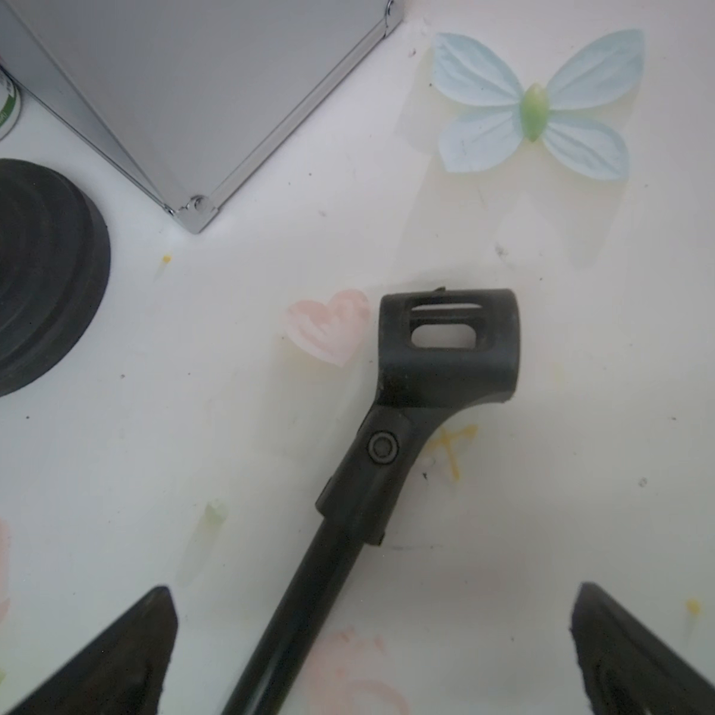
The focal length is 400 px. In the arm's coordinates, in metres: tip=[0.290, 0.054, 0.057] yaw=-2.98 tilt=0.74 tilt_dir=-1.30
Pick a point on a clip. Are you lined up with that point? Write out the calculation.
Clip: pixel (367, 496)
Going straight down, the gripper lands at: (389, 567)
Offset right in the image ~ -0.005 m
Offset up in the image ~ 0.023 m
Image right, in the arm's axes = (cos(yaw), sin(yaw)) = (cos(-2.98), sin(-2.98)) = (-0.987, -0.161)
Image up, in the arm's axes = (-sin(yaw), cos(yaw)) = (0.161, -0.987)
Move = offset right * image right + offset up * image up = -0.005 * (-0.987, -0.161) + 0.023 * (0.161, -0.987) = (0.009, -0.022) m
Target = tip + move = (0.290, 0.054) + (0.009, -0.022) = (0.299, 0.032) m
Distance to move = sqrt(0.009**2 + (-0.022)**2) = 0.024 m
Lined up (within 0.02 m)? 0.024 >= 0.02, so no
